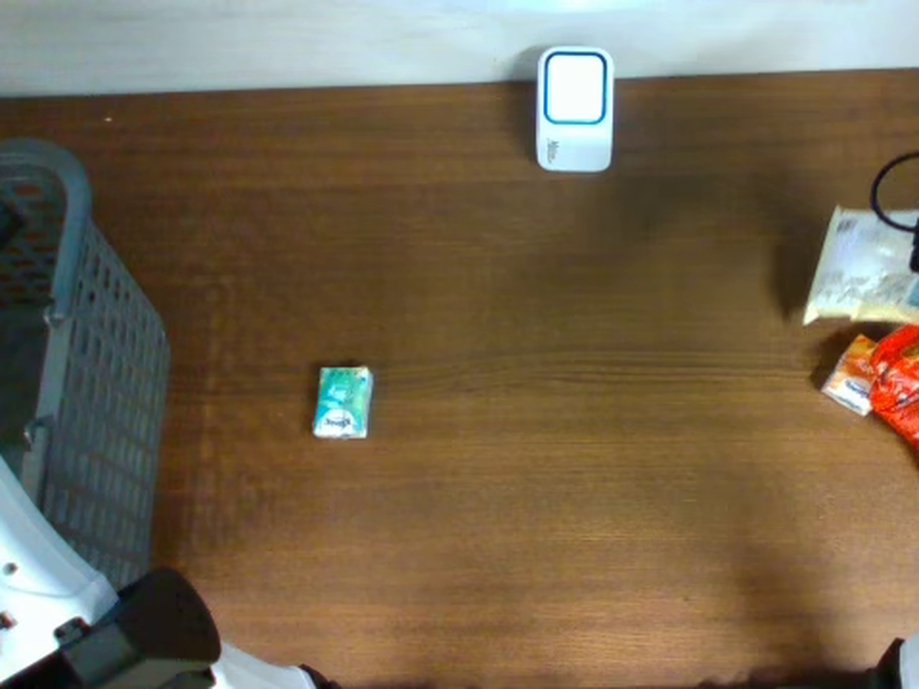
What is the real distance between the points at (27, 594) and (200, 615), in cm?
11.9
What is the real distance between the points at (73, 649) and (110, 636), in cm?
1.6
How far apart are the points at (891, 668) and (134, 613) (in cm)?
56.9
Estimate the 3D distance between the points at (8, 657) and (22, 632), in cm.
1.2
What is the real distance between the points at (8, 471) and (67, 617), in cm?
8.3
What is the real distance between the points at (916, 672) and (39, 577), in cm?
58.8
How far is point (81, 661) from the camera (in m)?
0.392
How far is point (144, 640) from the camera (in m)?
0.410
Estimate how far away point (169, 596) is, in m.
0.470
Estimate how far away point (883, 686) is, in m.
0.699
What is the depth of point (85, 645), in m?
0.393
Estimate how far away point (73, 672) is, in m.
0.447
